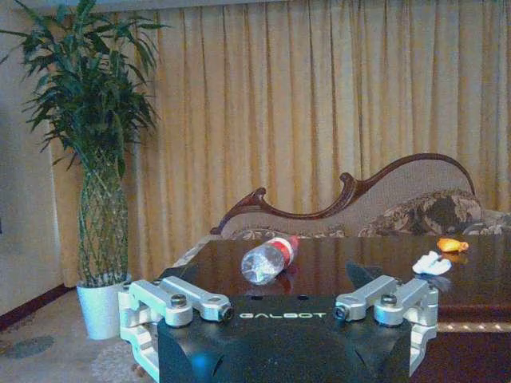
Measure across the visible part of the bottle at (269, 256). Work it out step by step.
Physical size ≈ 6.2 cm
Edges: (263, 243), (279, 273)
Size in the image = √((279 − 263)² + (273 − 243)²) = 34 px
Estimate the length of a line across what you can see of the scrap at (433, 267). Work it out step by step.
Physical size ≈ 4.4 cm
Edges: (422, 256), (440, 274)
Size in the image = √((440 − 422)² + (274 − 256)²) = 25 px
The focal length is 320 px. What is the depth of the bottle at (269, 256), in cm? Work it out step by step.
Depth = focal length × physical size ÷ size in the image = 320 × 6.2 ÷ 34 = 58.4 cm
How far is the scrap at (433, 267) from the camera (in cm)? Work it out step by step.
Depth = focal length × physical size ÷ size in the image = 320 × 4.4 ÷ 25 = 56.3 cm
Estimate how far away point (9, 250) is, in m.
2.25
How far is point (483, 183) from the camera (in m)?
2.54
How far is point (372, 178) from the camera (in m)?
2.06
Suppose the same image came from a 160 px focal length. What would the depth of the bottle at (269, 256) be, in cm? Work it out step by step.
Depth = focal length × physical size ÷ size in the image = 160 × 6.2 ÷ 34 = 29.2 cm
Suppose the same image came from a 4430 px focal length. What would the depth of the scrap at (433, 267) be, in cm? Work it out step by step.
Depth = focal length × physical size ÷ size in the image = 4430 × 4.4 ÷ 25 = 779.7 cm
